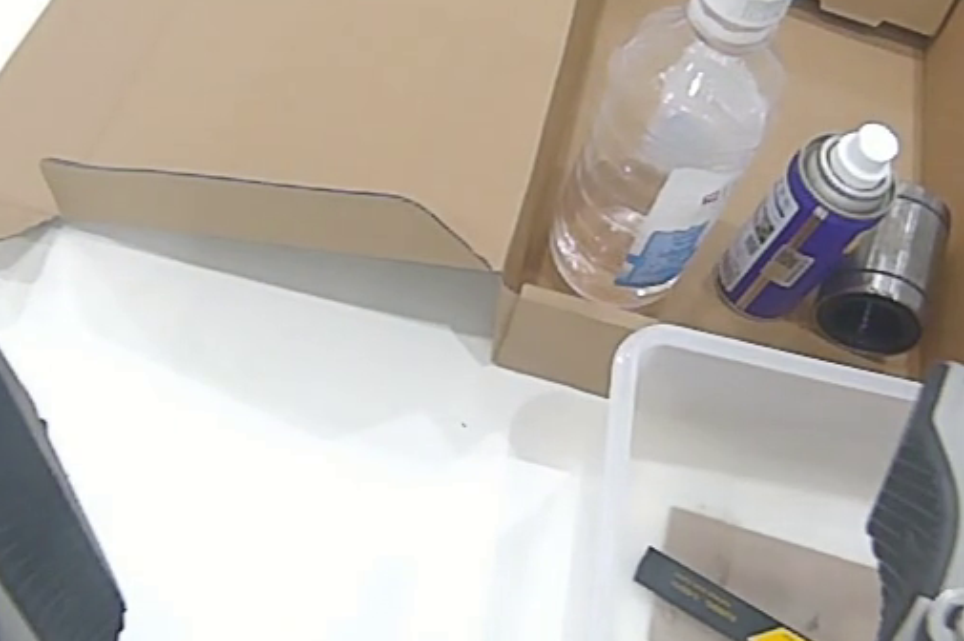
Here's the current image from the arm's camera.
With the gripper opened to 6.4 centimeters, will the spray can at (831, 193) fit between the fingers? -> yes
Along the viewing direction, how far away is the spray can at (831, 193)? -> 36.5 centimeters, roughly.
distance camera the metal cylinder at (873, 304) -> I'd say 41.1 centimeters.
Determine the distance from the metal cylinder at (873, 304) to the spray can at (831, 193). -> About 7.4 centimeters apart.
